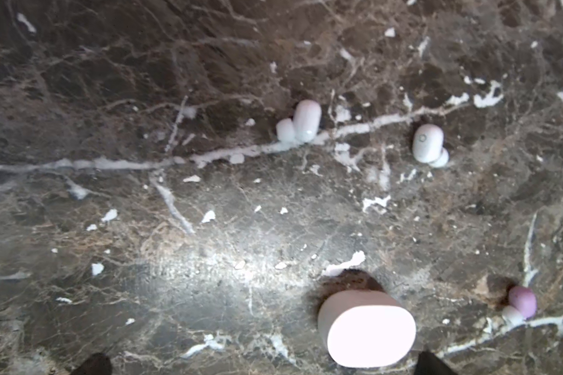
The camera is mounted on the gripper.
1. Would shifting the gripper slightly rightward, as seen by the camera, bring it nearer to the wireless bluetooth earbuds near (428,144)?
yes
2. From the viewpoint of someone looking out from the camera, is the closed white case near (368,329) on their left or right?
right
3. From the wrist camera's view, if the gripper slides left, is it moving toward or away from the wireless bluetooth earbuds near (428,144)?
away from
